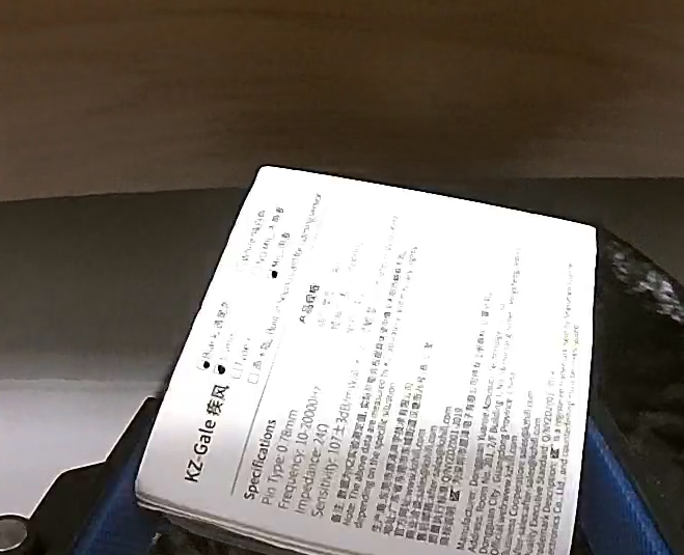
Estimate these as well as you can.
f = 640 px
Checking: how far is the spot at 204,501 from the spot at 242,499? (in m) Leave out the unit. 0.006
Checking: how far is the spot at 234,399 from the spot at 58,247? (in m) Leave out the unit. 0.490
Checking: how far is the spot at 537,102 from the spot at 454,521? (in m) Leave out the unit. 0.168
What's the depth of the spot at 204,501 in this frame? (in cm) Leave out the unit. 9.3
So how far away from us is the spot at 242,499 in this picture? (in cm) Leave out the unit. 9.3
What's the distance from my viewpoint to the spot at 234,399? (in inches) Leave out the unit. 4.0
